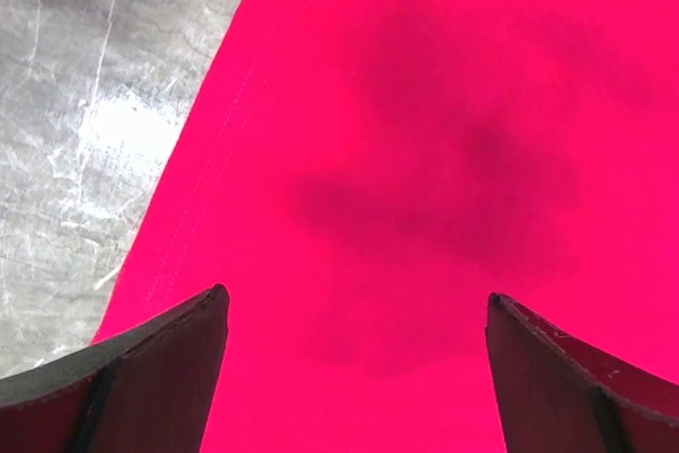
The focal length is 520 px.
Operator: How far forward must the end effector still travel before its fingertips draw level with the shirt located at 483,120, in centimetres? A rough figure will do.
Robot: 9 centimetres ahead.
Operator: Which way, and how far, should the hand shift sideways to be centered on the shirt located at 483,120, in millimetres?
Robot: I'd say 48 millimetres right.
